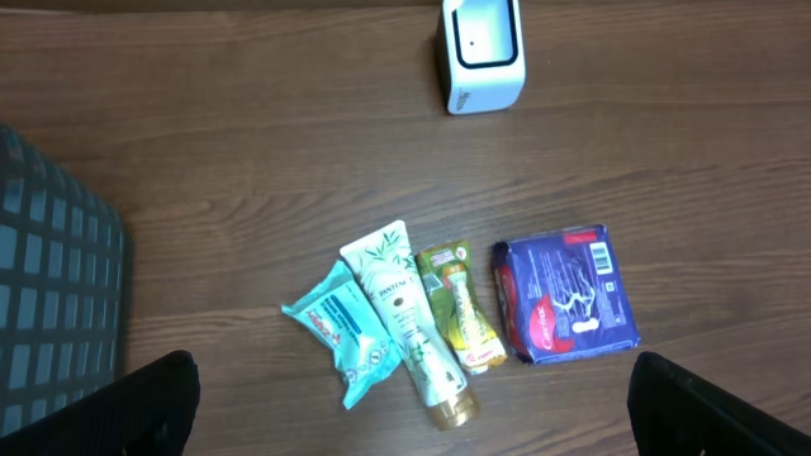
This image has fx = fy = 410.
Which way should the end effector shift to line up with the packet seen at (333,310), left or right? left
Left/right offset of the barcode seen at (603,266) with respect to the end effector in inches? right: 8.1 inches
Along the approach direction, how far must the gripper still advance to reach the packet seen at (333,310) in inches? 10.5 inches
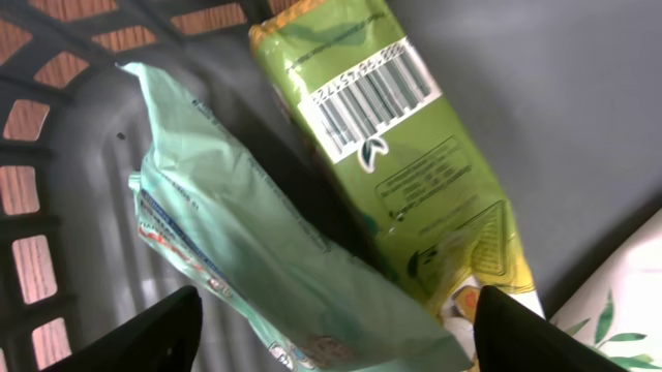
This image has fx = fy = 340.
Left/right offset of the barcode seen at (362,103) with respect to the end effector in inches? right: 0.4 inches
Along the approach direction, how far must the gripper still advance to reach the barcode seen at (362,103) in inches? 0.7 inches
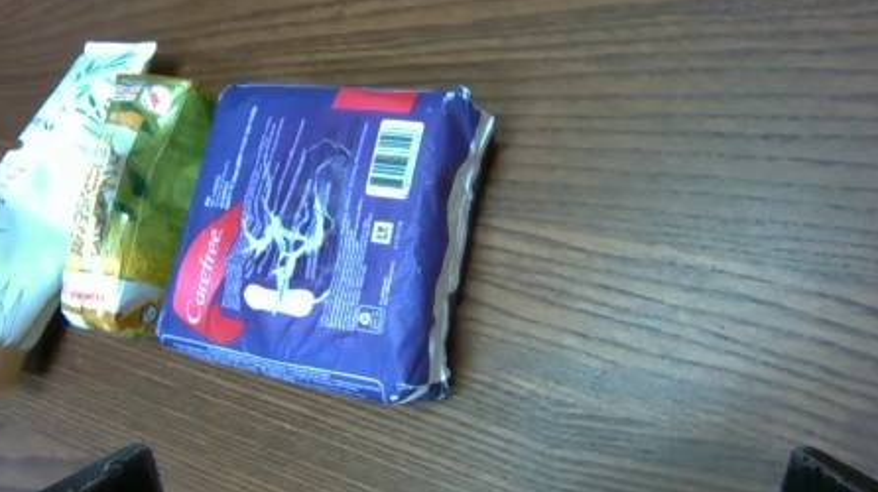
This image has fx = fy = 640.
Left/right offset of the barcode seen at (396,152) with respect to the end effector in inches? left: 1.2 inches
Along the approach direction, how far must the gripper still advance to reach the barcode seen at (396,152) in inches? 7.0 inches
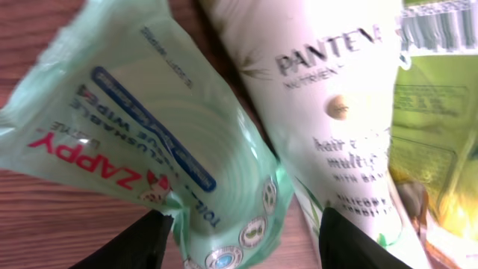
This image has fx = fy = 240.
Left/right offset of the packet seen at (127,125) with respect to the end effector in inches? left: 1.4 inches
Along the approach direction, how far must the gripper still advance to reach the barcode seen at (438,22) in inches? 0.4 inches
